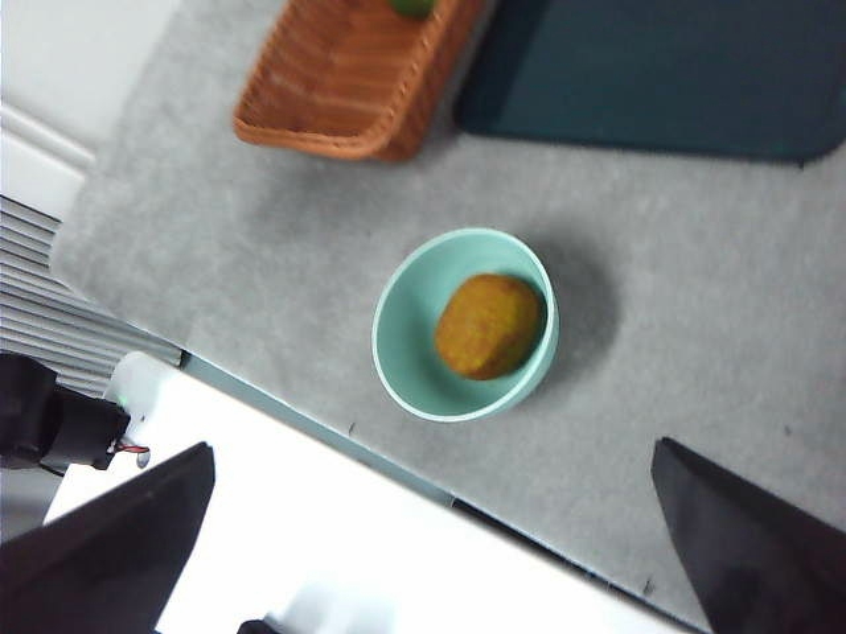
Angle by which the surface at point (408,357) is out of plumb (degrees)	24 degrees
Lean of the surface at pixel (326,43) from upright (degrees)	16 degrees
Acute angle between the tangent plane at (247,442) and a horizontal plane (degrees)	0 degrees
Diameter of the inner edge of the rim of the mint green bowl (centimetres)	11.2 cm
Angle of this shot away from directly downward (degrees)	36 degrees
